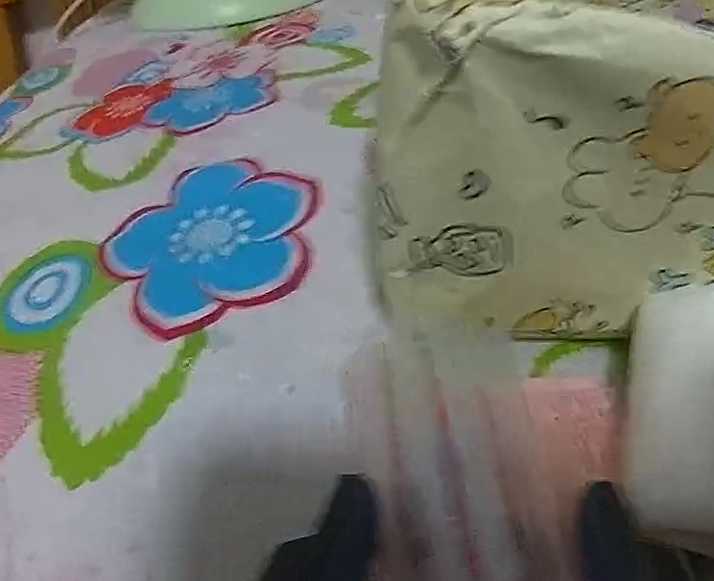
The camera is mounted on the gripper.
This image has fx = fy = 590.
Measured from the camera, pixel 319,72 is 12.6 in away.
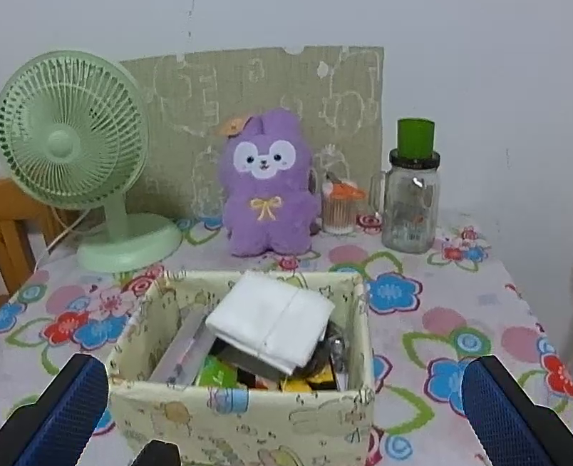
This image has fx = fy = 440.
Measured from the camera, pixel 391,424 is 13.8 in away.
